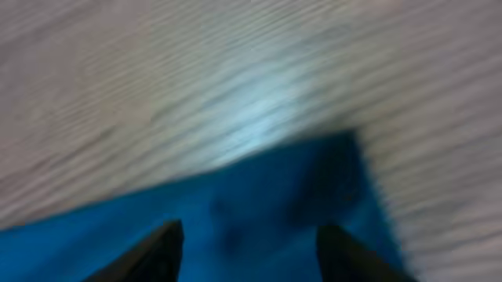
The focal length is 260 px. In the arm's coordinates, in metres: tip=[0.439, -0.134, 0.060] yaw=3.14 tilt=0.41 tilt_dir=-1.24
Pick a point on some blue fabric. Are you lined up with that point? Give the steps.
Blue fabric: pixel (259, 203)
Spot straight below the gripper: (264, 191)
Gap right in the picture ≈ -0.004 m
Gap up in the picture ≈ -0.008 m
Picture right, in the arm's axes = (cos(yaw), sin(yaw)) = (cos(3.14), sin(3.14)) = (-1.000, 0.002)
Picture up, in the arm's axes = (-sin(yaw), cos(yaw)) = (-0.002, -1.000)
Move = gap right × picture right + gap up × picture up = -0.004 × (-1.000, 0.002) + (-0.008) × (-0.002, -1.000) = (0.004, 0.008) m
New position = tip + move = (0.439, -0.134) + (0.004, 0.008) = (0.443, -0.126) m
Length of the move = √(0.004² + 0.008²) = 0.009 m
Lined up (within 0.02 m)? 0.009 < 0.02, so yes
